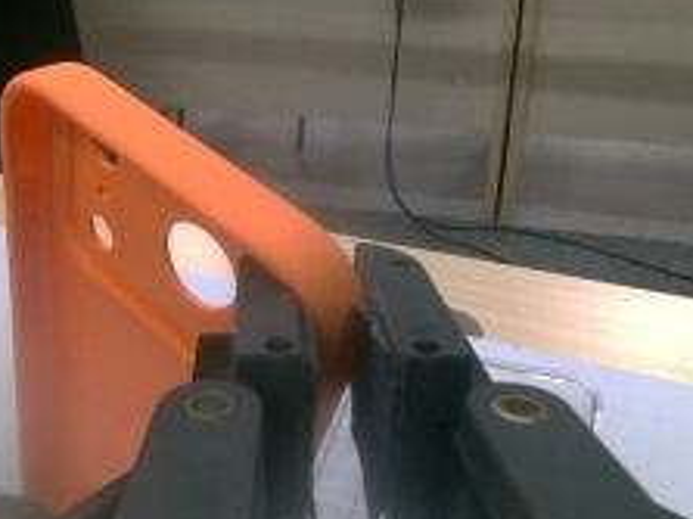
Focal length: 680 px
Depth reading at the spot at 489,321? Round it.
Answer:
46 cm
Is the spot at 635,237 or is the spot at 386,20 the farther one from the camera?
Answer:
The spot at 635,237
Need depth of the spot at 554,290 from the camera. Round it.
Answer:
48 cm
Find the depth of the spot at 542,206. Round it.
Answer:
177 cm
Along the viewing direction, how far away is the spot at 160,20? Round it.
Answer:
159 cm
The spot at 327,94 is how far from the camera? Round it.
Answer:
159 cm
